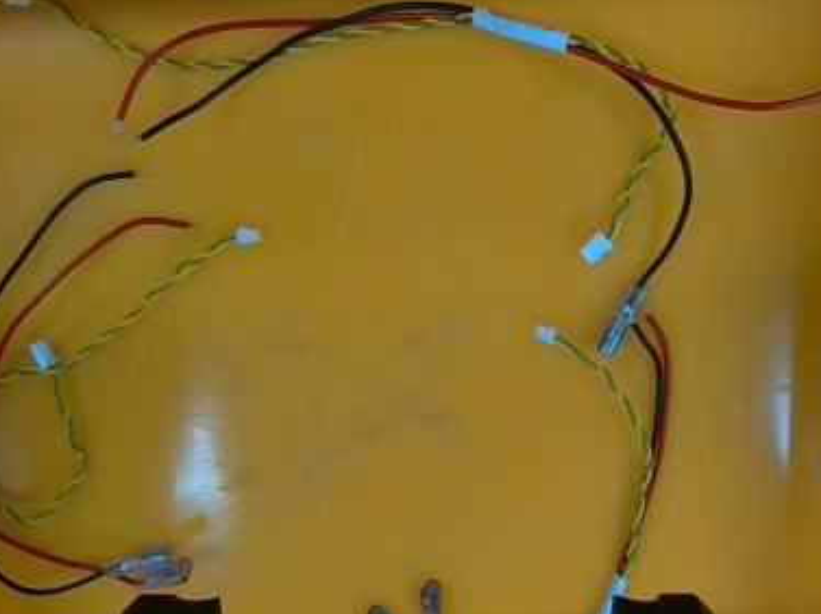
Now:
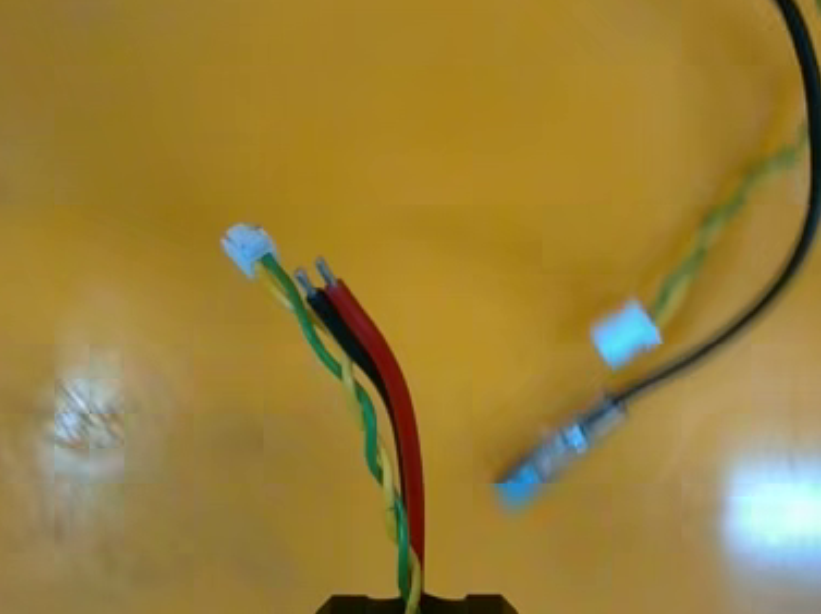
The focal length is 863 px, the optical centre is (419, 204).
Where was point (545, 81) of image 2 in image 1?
[532, 134]
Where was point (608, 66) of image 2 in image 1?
[561, 121]
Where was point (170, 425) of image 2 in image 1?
[370, 342]
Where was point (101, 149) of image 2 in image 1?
[320, 204]
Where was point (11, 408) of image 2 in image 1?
[285, 348]
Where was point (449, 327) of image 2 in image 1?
[507, 263]
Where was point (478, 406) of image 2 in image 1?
[529, 302]
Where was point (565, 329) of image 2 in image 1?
[566, 253]
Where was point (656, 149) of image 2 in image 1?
[593, 156]
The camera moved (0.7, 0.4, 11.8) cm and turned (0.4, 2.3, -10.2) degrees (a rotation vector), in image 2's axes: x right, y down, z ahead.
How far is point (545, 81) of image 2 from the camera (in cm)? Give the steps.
Match in image 1: (532, 134)
Lens distortion: small
With the camera's turn undone = (532, 134) rotated by (-0.4, -2.3, 10.2) degrees = (507, 158)
Shift in y = 158 - 81 = 77 px
Pixels from centre = 158 - 204 = -46 px
Depth = (focal length * move down - pixels from centre * move ahead) / shift = (863 * 0.4 - (-46) * 11.8) / 77 = (345.2 - (-542.8)) / 77 = 888 / 77 = 11.5 cm
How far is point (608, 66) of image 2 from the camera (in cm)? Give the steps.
Match in image 1: (561, 121)
Lens distortion: small
With the camera's turn undone = (561, 121) rotated by (-0.4, -2.3, 10.2) degrees = (538, 151)
Shift in y = 151 - 66 = 85 px
Pixels from centre = 151 - 204 = -53 px
Depth = (focal length * move down - pixels from centre * move ahead) / shift = (863 * 0.4 - (-53) * 11.8) / 85 = (345.2 - (-625.4)) / 85 = 970.6 / 85 = 11.4 cm
